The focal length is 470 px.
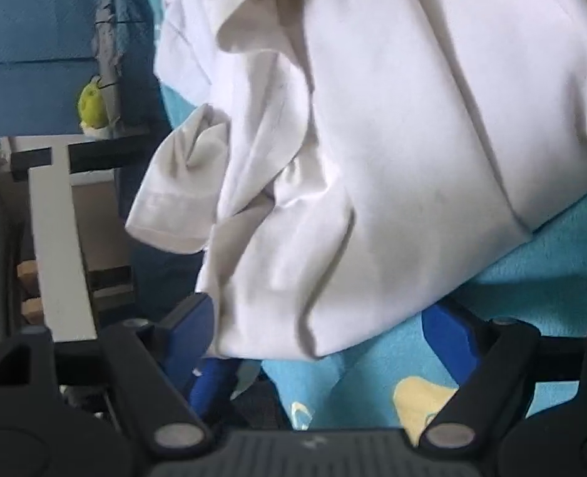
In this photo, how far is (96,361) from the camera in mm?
86

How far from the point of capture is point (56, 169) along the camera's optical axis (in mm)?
827

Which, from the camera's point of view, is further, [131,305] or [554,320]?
[131,305]

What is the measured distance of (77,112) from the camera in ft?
4.754

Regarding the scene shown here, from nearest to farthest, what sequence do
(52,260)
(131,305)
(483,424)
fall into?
(483,424)
(52,260)
(131,305)

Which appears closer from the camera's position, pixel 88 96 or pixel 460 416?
pixel 460 416

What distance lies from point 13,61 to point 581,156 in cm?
158.2

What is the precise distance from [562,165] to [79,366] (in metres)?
0.120

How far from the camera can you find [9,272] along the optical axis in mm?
784

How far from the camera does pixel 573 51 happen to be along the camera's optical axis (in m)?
0.089

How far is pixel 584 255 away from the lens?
0.109m

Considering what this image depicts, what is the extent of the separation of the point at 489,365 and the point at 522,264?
61 mm

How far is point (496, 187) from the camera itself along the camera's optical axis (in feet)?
0.374

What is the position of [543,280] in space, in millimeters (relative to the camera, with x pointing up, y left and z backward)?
(-14, -73, -122)

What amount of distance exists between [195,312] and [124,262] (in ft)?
5.075

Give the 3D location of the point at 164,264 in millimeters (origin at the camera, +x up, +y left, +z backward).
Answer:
(-80, 378, -1337)

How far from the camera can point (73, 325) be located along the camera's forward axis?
0.727 meters
